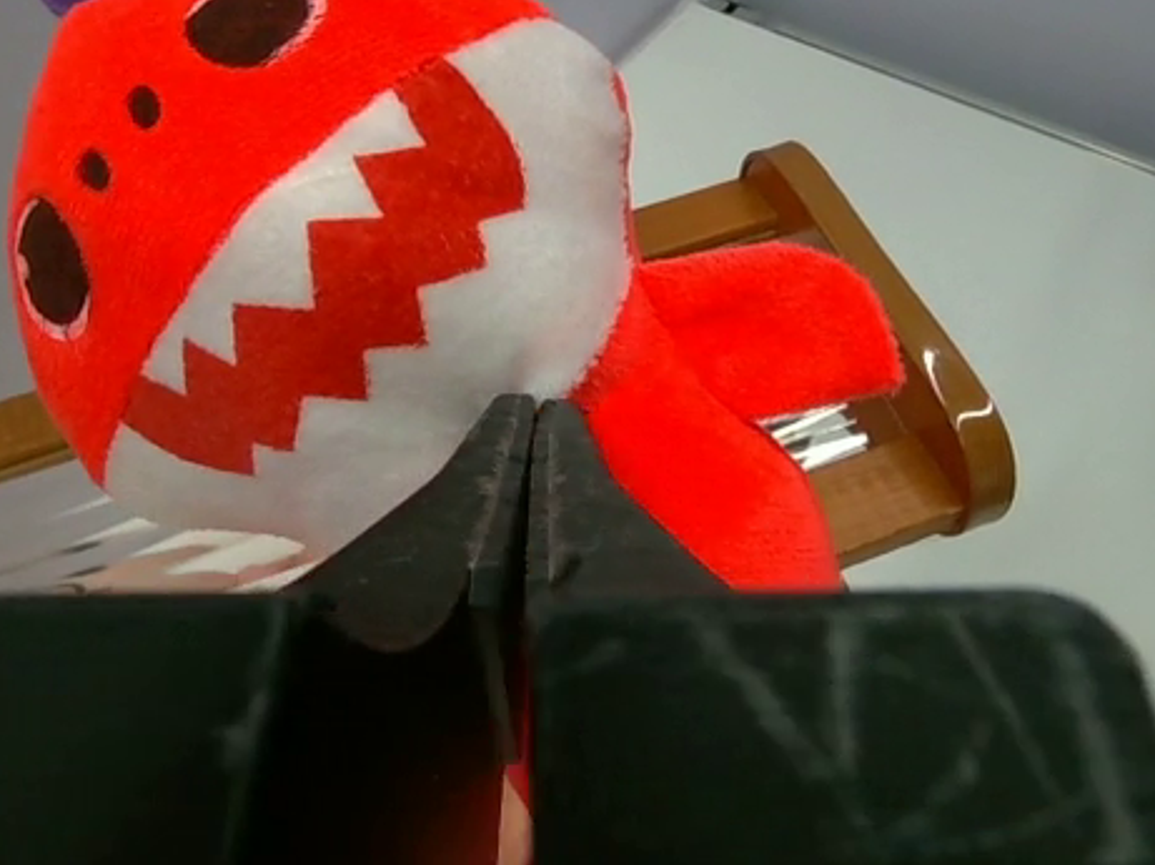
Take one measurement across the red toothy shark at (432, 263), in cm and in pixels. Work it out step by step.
Actual size ≈ 14.3 cm
Edge pixels: (16, 180), (896, 357)
Size in the image = sqrt((896 - 16)^2 + (357 - 180)^2) = 898 px
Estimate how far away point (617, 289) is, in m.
0.147
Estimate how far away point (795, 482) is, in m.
0.147
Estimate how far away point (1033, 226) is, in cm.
62.4
